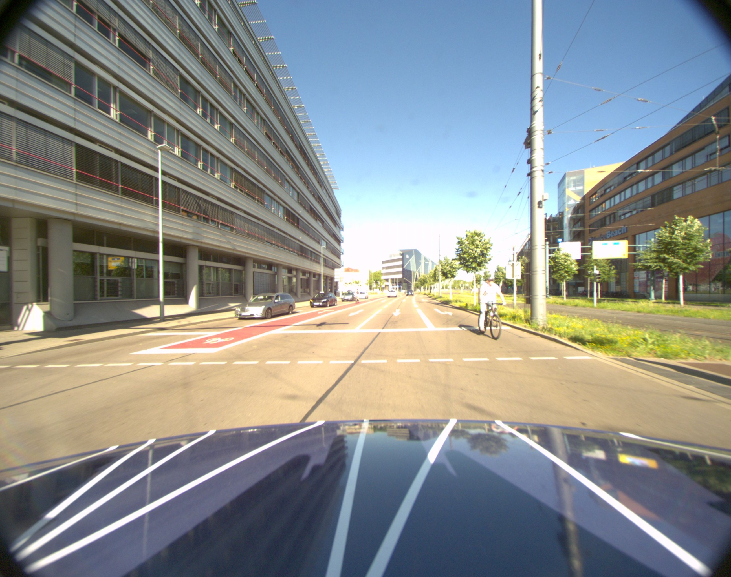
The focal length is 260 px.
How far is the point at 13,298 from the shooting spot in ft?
31.7

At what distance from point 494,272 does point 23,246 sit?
2243 inches

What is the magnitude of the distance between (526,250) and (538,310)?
2.37 metres

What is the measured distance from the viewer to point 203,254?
17.6 meters

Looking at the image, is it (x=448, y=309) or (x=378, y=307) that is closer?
(x=448, y=309)

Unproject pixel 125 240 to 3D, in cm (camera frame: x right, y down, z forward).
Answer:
(-1197, -252, 1270)

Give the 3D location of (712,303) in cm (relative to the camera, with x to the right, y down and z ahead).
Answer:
(3476, 118, 2582)

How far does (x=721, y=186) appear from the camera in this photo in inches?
1162

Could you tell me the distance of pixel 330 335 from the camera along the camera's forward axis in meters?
9.56

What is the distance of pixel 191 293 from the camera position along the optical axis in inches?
617

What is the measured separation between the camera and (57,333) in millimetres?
9606

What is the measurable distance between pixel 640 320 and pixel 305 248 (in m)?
31.6

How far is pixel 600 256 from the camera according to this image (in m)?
32.1

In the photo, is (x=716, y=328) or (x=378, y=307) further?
(x=378, y=307)

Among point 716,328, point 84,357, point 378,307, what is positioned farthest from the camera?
point 378,307

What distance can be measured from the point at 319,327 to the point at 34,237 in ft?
36.7

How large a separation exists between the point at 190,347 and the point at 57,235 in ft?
24.9

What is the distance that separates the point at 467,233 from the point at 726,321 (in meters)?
13.4

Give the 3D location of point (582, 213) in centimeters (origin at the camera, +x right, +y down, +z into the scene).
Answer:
(5053, -1817, 6008)

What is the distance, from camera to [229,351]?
7.33 m

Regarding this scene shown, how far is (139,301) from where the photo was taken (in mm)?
13129

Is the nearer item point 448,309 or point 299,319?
point 299,319

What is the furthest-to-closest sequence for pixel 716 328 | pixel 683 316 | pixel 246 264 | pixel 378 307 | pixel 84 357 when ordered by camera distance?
pixel 378 307 → pixel 246 264 → pixel 683 316 → pixel 716 328 → pixel 84 357
